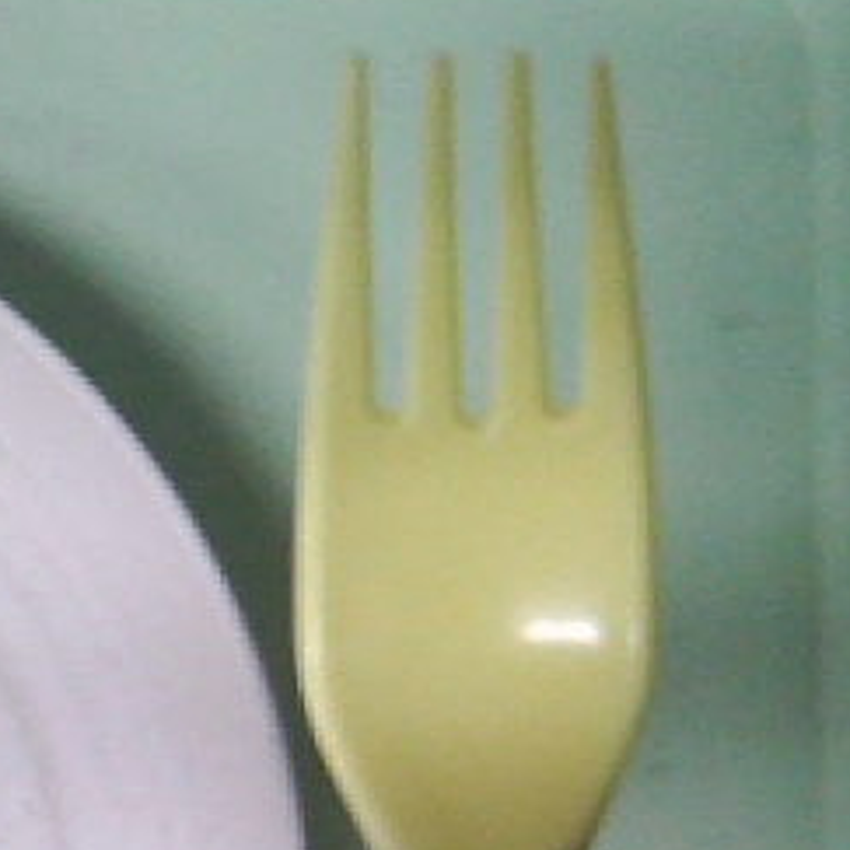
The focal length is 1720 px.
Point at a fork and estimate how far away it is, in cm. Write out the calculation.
Position in the image: (470, 540)
Opposite edges: (327, 757), (624, 757)
Apparent span = 624 − 327 = 297 px
Actual span ≈ 2.0 cm
Depth = focal length × actual span ÷ apparent span = 1720 × 2.0 ÷ 297 = 11.6 cm
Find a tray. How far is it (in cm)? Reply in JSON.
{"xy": [57, 57], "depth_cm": 25.1}
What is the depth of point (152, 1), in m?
0.251
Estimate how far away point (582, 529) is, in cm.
11.6
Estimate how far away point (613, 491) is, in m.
0.117
